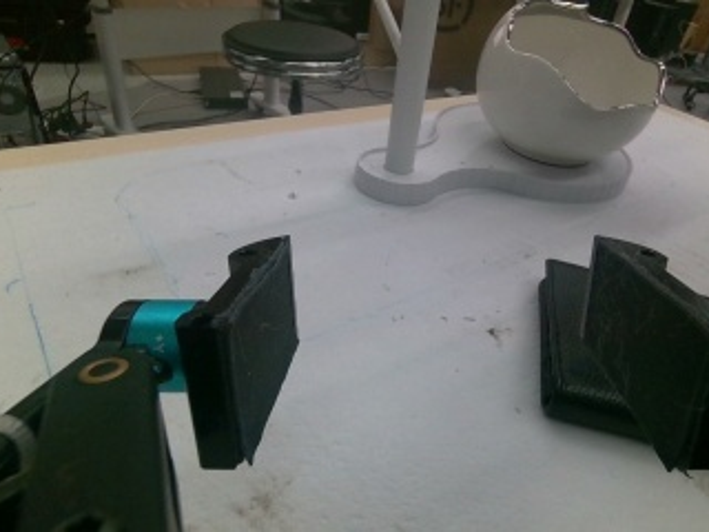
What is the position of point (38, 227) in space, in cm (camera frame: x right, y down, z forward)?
(-16.3, -2.0, 26.5)

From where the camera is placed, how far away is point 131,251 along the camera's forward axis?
0.255m

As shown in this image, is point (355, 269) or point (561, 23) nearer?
point (355, 269)

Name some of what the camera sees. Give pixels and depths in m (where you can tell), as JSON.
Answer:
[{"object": "black phone", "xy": [574, 357], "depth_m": 0.193}, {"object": "white broken-egg-shaped bowl", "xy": [574, 83]}, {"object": "post", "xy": [413, 76], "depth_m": 0.289}]

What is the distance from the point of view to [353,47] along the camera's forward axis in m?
1.122

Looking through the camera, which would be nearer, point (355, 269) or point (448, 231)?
point (355, 269)

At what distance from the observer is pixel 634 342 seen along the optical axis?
8.5cm

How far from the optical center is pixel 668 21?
275.4cm

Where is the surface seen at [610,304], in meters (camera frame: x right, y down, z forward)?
(0.053, 0.008, 0.094)

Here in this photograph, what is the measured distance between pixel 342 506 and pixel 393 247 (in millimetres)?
152

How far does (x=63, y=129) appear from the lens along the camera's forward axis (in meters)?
1.668

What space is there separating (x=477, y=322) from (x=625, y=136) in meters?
0.202

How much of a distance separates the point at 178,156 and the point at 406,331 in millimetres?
216

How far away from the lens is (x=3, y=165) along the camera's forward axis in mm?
313

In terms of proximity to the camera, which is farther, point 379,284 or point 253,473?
point 379,284

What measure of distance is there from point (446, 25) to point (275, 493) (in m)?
2.571

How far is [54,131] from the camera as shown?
1635 mm

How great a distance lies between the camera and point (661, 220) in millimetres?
335
